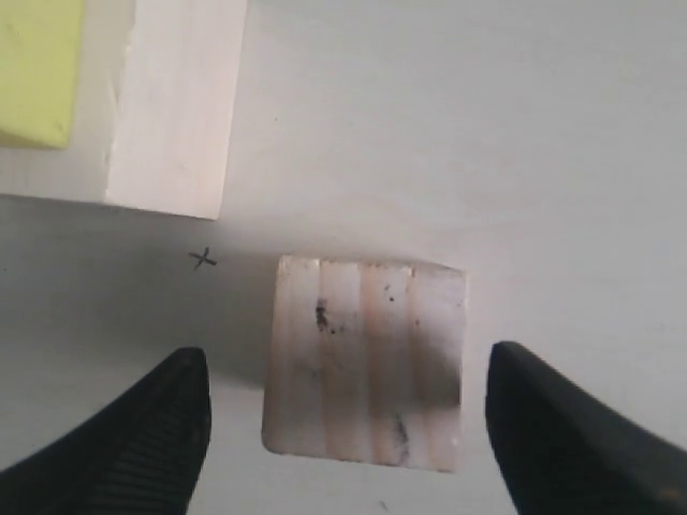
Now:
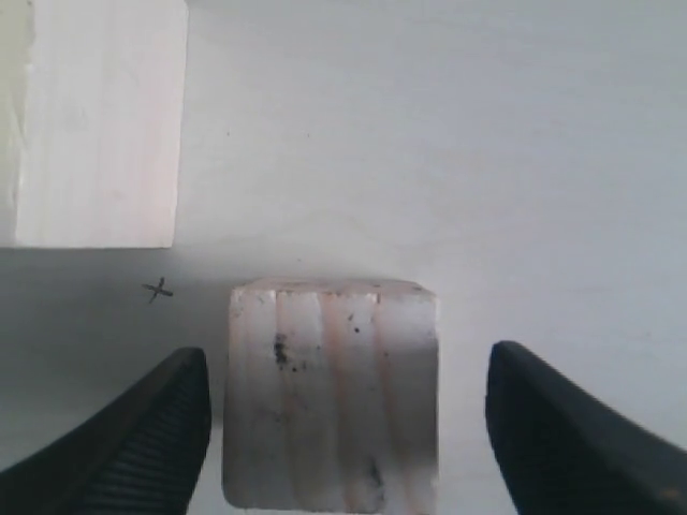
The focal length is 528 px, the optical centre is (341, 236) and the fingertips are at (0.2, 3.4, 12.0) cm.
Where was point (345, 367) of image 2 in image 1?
[379, 331]
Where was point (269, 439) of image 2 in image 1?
[307, 392]
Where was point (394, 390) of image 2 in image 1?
[422, 354]
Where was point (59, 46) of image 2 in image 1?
[151, 32]
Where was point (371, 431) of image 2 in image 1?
[400, 391]
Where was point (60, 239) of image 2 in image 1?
[137, 201]
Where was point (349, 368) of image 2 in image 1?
[382, 333]
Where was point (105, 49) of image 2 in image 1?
[183, 38]
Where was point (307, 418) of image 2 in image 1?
[341, 376]
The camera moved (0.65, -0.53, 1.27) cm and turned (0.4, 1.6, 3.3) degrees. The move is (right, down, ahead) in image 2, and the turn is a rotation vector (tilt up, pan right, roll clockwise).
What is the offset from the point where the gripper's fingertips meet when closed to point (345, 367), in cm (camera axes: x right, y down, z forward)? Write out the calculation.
In image 1: (379, 331)
Lens distortion: small
With the camera's turn undone = (379, 331) rotated by (-0.4, -1.6, -3.3) degrees = (370, 333)
Shift in y = 333 − 367 = -34 px
Pixels from centre = 333 − 236 = 97 px
Depth = (focal length × move down − pixels from centre × move ahead) / shift = (528 × (-0.53) − 97 × 1.27) / (-34) = (-279.84 − 123.19) / (-34) = -403.03 / (-34) = 11.9 cm
Right of the camera = (x − centre x) × depth / focal length = (345 − 341) × 11.9 / 528 = 0.1 cm
Down from the camera = (y − centre y) × depth / focal length = (367 − 236) × 11.9 / 528 = 3.0 cm
Offset = (right, down, depth) − fingertips = (0.1, 3.0, 11.9) − (0.2, 3.4, 12.0) = (-0.1, -0.4, -0.1) cm
Would the fingertips close on that exact spot? yes
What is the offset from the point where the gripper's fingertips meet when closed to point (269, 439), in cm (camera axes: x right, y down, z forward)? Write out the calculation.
In image 1: (307, 392)
Lens distortion: small
With the camera's turn undone = (307, 392) rotated by (-0.4, -1.6, -3.3) degrees = (301, 398)
Shift in y = 398 − 439 = -41 px
Pixels from centre = 398 − 236 = 162 px
Depth = (focal length × move down − pixels from centre × move ahead) / shift = (528 × (-0.53) − 162 × 1.27) / (-41) = (-279.84 − 205.74) / (-41) = -485.58 / (-41) = 11.8 cm
Right of the camera = (x − centre x) × depth / focal length = (269 − 341) × 11.8 / 528 = -1.6 cm
Down from the camera = (y − centre y) × depth / focal length = (439 − 236) × 11.8 / 528 = 4.5 cm
Offset = (right, down, depth) − fingertips = (-1.6, 4.5, 11.8) − (0.2, 3.4, 12.0) = (-1.8, 1.1, -0.2) cm
Would the fingertips close on that exact spot? maybe
